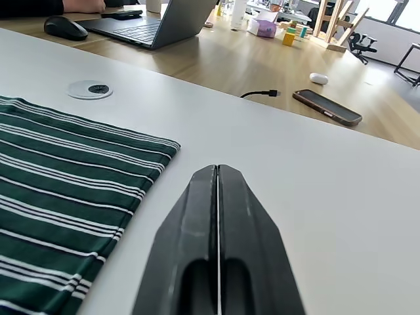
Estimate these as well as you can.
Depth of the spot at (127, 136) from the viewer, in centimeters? 24.7 cm.
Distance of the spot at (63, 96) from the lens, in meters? 0.286 m.
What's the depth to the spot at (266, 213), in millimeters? 65 mm.
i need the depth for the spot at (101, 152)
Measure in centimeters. 21.8 cm.
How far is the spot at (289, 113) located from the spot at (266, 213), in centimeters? 35.9 cm.
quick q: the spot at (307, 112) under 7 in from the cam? No.
